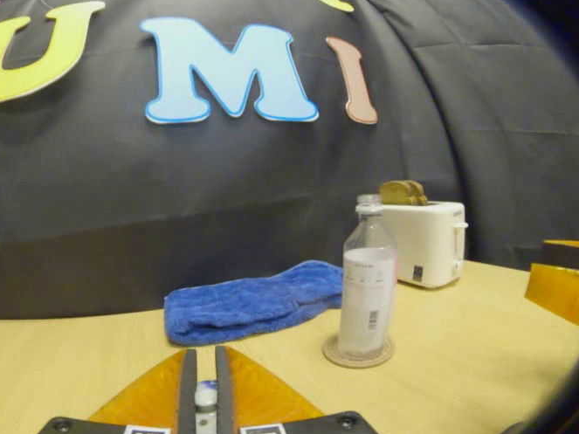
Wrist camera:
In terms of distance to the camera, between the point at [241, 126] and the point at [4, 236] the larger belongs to the point at [241, 126].
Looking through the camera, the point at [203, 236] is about 49 cm away.
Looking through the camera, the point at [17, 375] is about 16 cm away.
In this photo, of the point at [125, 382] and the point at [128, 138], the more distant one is the point at [128, 138].
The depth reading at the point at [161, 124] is 44 cm.
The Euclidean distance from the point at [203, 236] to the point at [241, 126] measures 25 cm.
